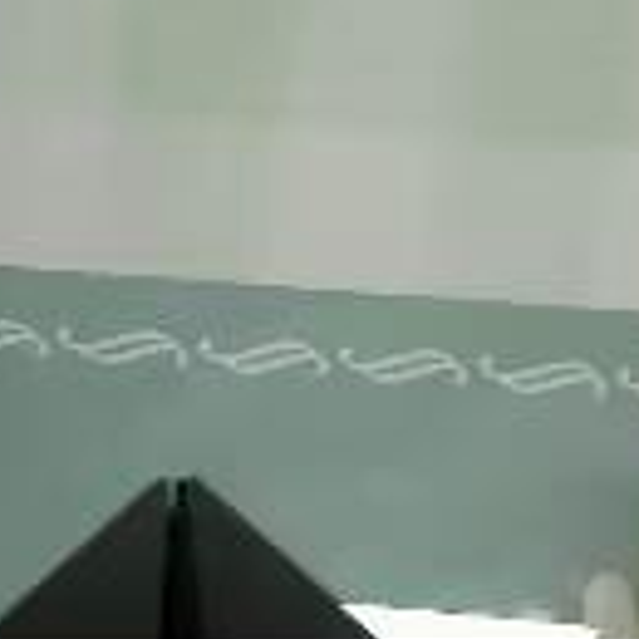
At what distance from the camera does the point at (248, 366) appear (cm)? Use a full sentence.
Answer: The point at (248, 366) lies at roughly 30.9 cm from the camera.
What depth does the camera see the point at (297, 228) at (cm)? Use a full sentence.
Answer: From where the picture was taken, the point at (297, 228) is about 29.5 cm away.
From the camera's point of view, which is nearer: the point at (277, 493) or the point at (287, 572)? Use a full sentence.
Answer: Comparing the point at (277, 493) with the point at (287, 572), the nearer to the camera is the point at (287, 572).
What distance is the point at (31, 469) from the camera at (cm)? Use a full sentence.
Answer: Along the camera's viewing axis, the point at (31, 469) is 31.0 cm out.
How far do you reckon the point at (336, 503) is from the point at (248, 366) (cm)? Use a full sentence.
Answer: distance from the point at (336, 503) to the point at (248, 366) is roughly 5.0 cm
